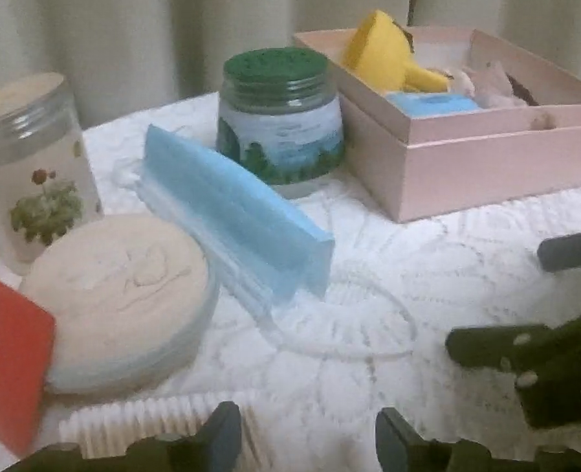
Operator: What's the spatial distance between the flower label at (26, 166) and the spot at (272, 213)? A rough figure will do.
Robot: 134 millimetres.
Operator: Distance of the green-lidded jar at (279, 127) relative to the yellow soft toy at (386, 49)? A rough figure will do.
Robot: 128 millimetres.
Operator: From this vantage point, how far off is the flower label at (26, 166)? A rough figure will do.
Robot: 228 millimetres.
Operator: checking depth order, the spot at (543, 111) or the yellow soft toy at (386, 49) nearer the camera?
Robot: The spot at (543, 111).
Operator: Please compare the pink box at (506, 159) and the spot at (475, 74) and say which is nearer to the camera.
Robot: The pink box at (506, 159).
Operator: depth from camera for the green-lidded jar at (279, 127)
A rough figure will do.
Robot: 277 millimetres.
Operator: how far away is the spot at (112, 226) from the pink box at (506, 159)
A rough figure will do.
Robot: 226 millimetres.
